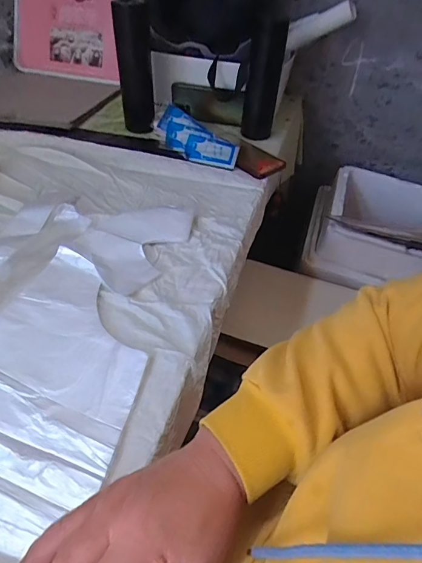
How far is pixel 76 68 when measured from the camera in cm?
95.9

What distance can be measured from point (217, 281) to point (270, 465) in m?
0.267

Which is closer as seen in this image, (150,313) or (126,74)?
(150,313)

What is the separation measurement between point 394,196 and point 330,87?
1.011ft

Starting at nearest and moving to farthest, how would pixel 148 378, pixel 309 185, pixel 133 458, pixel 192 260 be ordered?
pixel 133 458
pixel 148 378
pixel 192 260
pixel 309 185

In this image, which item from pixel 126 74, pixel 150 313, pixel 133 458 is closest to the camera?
pixel 133 458

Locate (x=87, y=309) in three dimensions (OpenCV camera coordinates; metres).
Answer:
(-0.148, 0.033, 0.486)

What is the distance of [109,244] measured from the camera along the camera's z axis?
56.2 cm

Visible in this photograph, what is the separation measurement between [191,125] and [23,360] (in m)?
0.516

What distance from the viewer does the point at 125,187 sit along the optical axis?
67.4 centimetres

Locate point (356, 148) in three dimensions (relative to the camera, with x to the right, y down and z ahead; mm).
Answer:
(353, -321, 987)

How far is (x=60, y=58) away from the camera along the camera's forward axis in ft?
3.162

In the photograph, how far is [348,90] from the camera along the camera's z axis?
0.861m

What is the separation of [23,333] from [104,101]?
618 millimetres

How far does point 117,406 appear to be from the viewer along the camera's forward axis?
403 mm

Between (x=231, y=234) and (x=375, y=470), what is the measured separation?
0.424 metres

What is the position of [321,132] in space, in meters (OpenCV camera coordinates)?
(0.255, -0.345, 0.944)

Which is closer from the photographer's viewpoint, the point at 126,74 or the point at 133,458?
the point at 133,458

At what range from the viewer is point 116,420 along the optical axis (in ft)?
1.288

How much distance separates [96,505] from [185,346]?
0.652 feet

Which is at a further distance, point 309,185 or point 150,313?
point 309,185

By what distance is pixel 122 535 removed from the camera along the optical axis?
0.252 m

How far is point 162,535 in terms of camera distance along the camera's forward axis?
256 millimetres
